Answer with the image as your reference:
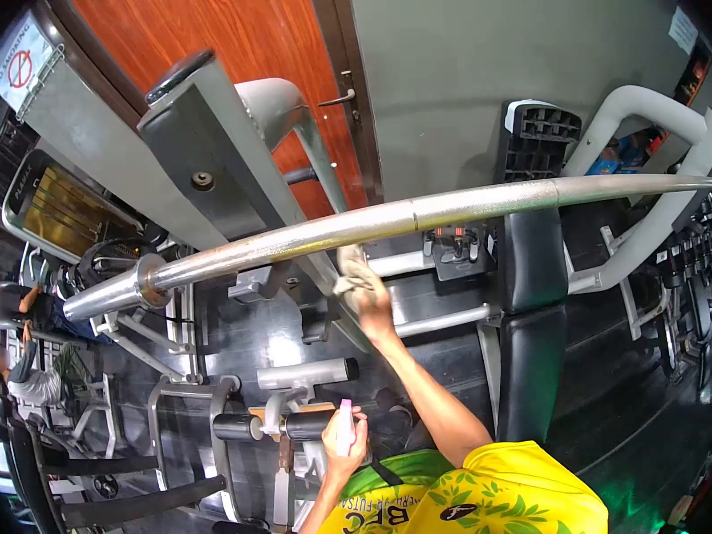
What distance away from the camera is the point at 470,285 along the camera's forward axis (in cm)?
131.5

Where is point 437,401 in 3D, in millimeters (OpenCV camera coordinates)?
(125, 206, 371)

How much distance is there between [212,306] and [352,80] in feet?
5.049

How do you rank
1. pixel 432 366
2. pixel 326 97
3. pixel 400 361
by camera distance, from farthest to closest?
1. pixel 432 366
2. pixel 326 97
3. pixel 400 361

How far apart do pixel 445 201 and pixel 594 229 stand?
6.114 feet

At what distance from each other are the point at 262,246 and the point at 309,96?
2.268 feet

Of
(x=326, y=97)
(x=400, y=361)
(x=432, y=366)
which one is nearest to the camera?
(x=400, y=361)

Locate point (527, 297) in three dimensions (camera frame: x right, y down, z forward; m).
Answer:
(0.505, 0.087, 0.686)

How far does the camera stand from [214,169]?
7.67 inches

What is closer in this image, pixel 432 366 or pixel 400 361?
pixel 400 361

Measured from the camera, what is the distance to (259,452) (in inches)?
48.19

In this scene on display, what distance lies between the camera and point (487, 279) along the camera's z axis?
1.279 meters

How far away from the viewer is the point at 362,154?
97.6 cm

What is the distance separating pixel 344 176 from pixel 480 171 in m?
0.586

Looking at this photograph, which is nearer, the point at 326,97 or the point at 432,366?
the point at 326,97

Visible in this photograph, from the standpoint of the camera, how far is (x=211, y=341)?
60.89 inches

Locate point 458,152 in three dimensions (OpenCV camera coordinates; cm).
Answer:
(39.7, -44.6, 93.9)

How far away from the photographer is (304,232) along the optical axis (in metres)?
0.236

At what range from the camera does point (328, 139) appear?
2.802ft

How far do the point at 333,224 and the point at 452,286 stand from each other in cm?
124.0

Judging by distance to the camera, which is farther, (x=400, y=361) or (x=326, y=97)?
(x=326, y=97)

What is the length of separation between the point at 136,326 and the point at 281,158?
3.924ft

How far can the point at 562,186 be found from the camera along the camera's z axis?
206mm
